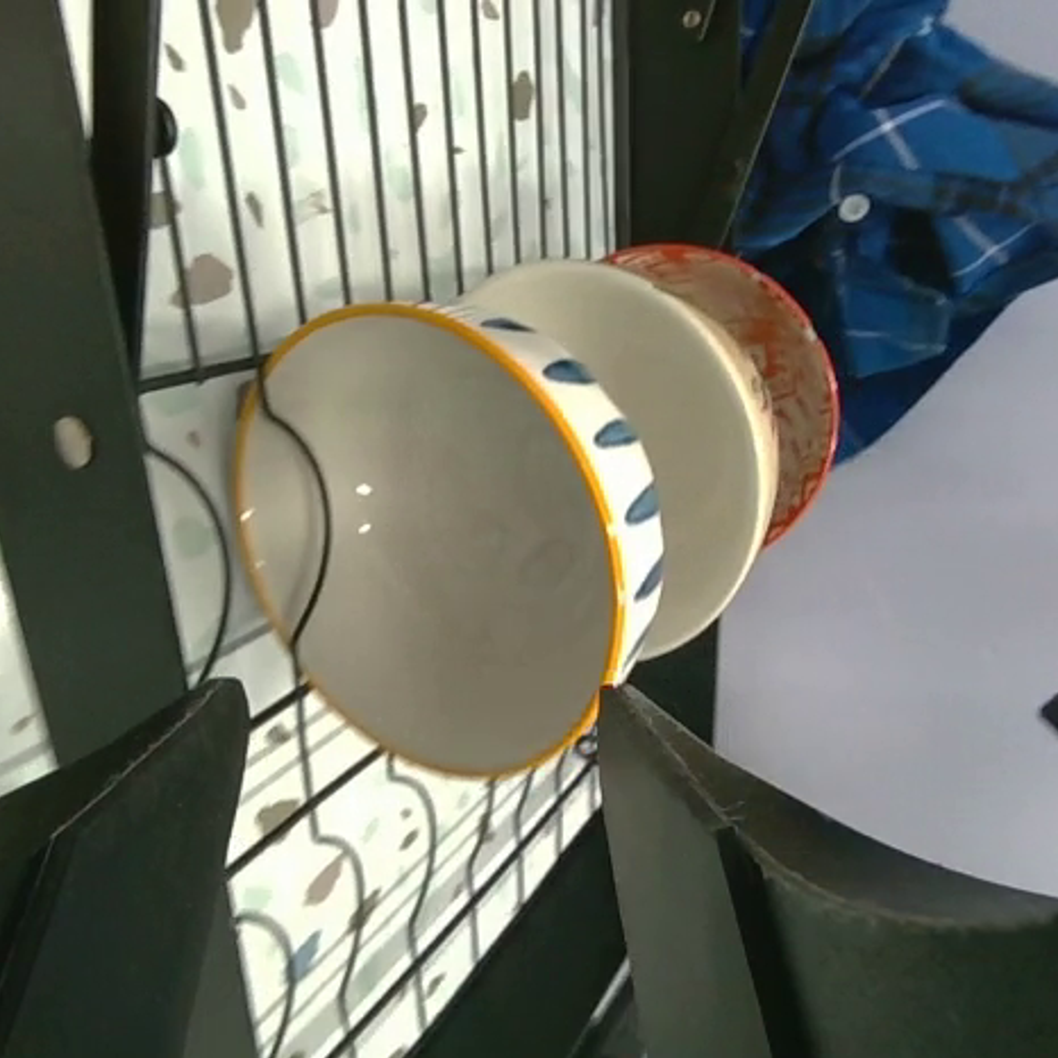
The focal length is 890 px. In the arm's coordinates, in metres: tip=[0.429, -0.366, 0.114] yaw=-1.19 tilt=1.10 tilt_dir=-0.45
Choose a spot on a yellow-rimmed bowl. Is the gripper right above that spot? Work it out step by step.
Yellow-rimmed bowl: at (491, 589)
Where the gripper would land: (63, 607)
Error right in the picture ≈ 0.055 m
Error up in the picture ≈ 0.005 m
Picture right, in the arm's axes = (cos(yaw), sin(yaw)) = (cos(-1.19), sin(-1.19)) = (0.372, -0.928)
Picture up, in the arm's axes = (-sin(yaw), cos(yaw)) = (0.928, 0.372)
Move = error right × picture right + error up × picture up = 0.055 × (0.372, -0.928) + 0.005 × (0.928, 0.372) = (0.025, -0.049) m
New position = tip + move = (0.429, -0.366) + (0.025, -0.049) = (0.454, -0.415) m
Length of the move = √(0.025² + (-0.049)²) = 0.055 m
Lined up (within 0.02 m)? 0.055 ≥ 0.02, so no
